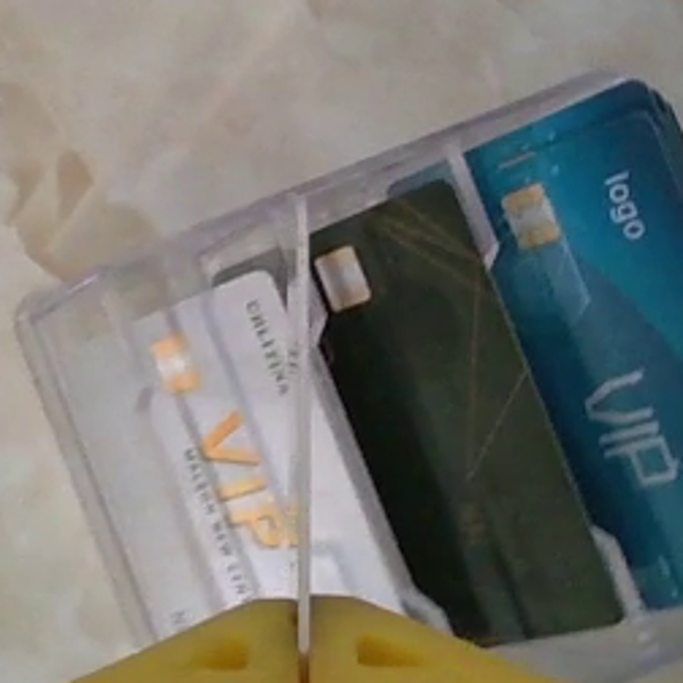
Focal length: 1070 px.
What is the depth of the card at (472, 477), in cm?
19.5
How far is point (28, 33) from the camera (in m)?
0.235
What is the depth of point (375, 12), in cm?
25.2
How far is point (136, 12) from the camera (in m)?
0.241
